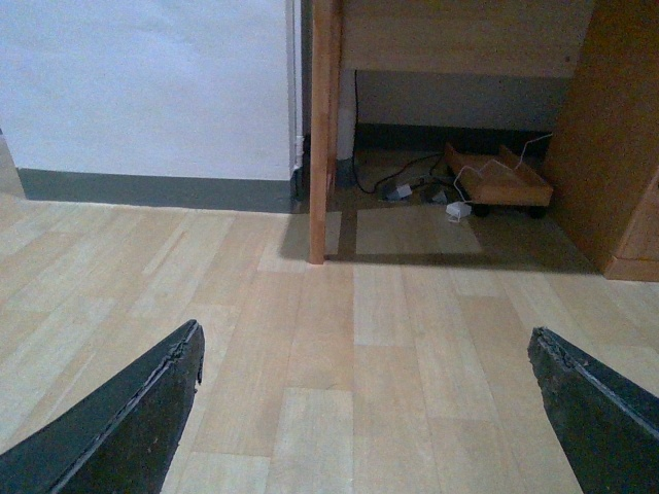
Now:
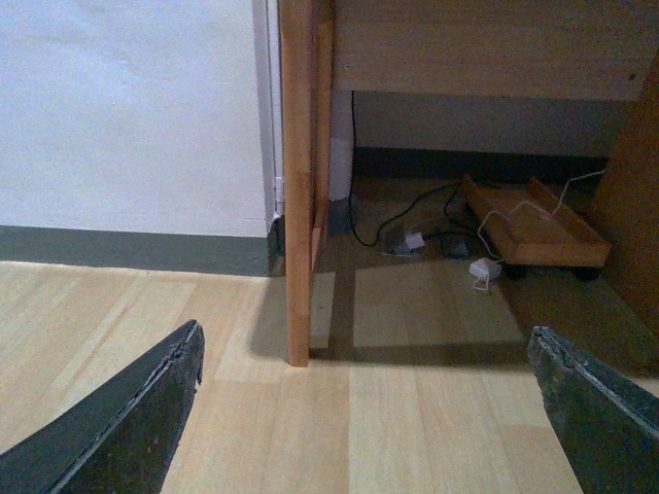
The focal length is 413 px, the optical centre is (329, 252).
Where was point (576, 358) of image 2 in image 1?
on the gripper
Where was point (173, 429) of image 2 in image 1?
on the gripper
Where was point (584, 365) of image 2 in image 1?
on the gripper
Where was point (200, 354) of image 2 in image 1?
on the gripper
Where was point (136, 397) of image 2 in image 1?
on the gripper
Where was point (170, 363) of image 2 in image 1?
on the gripper
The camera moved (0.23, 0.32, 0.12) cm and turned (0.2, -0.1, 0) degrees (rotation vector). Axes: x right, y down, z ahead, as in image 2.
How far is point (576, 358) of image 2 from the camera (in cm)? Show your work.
In image 1: it moves with the camera, so can't triangulate
Depth by eye: about 8.6 cm
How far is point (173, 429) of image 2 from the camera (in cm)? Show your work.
In image 1: it moves with the camera, so can't triangulate
Depth by eye: about 8.6 cm
